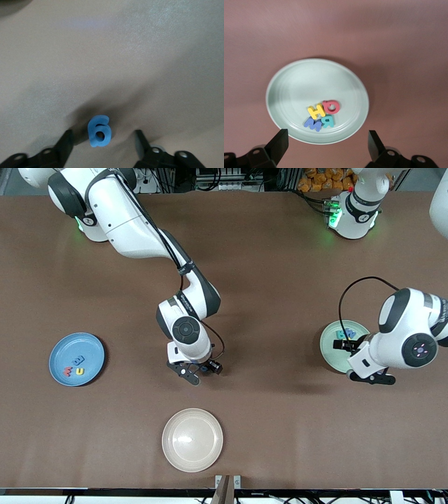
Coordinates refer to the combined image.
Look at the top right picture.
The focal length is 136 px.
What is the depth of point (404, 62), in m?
0.259
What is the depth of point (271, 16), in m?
0.222
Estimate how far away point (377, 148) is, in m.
0.116
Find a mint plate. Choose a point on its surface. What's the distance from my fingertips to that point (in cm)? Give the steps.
Where the fingertips would meet: pixel (328, 136), depth: about 16.4 cm
Mint plate: pixel (294, 84), depth: about 27.3 cm
Ahead = object depth - fingertip depth = 27.3 - 16.4 = 10.9 cm
Right of the fingertips: about -7.6 cm
Down from the fingertips: about -6.4 cm
Distance = sqrt(ahead^2 + right^2 + down^2) = sqrt(10.9^2 + (-7.6)^2 + (-6.4)^2) = 14.7 cm
